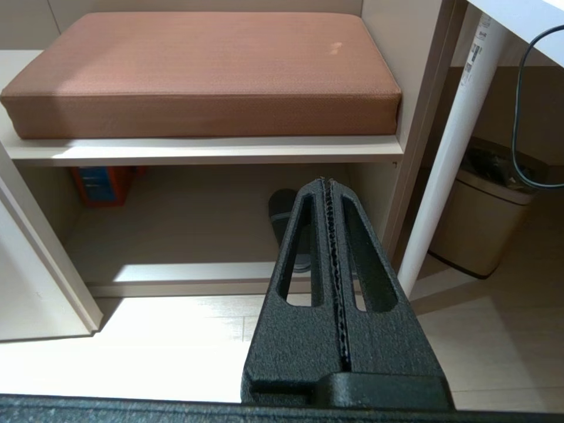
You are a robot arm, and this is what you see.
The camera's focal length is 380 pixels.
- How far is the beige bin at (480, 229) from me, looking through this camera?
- 0.891 meters.
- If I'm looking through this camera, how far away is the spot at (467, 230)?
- 0.917 meters.
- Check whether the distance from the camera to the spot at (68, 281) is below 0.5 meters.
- No.
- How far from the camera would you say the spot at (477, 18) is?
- 0.512 meters.
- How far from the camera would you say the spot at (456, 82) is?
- 0.608 meters.
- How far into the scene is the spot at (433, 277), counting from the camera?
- 0.979 meters.
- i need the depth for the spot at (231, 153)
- 0.664 meters.
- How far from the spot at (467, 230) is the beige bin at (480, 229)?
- 0.032 meters.
